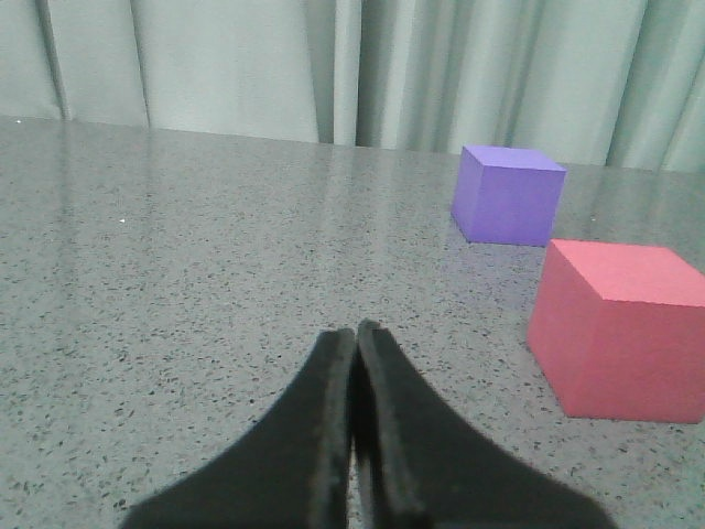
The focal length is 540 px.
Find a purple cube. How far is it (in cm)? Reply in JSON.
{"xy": [508, 190], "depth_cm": 38.7}
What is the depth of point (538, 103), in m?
0.659
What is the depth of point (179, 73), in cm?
60.7
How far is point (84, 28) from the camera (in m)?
0.577
